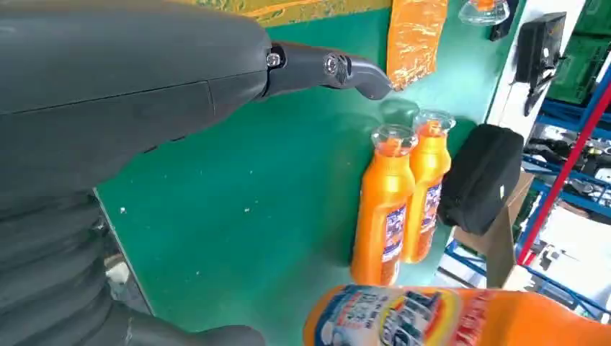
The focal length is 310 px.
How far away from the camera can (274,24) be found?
0.903 ft

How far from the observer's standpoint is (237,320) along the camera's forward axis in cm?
39.7

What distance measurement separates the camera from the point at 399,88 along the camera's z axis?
43.8 centimetres

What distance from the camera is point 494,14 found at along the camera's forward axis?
1.416 ft
